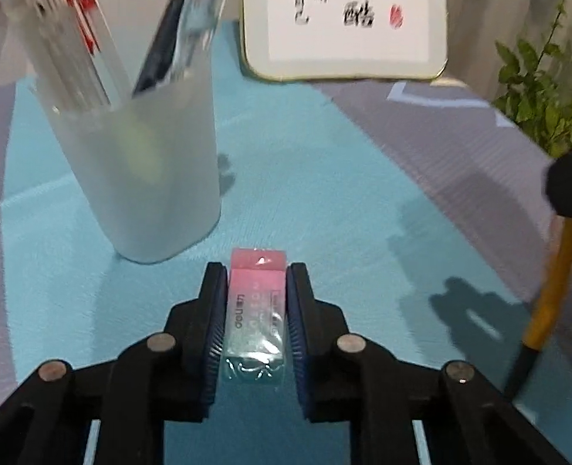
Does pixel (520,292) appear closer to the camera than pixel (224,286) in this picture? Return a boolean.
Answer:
false
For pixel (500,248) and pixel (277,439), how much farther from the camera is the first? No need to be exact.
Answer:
6 cm
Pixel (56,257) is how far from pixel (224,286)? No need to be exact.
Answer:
12 cm
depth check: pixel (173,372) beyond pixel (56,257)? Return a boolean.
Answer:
false
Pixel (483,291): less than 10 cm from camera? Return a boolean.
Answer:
false
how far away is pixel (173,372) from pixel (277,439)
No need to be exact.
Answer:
8 cm
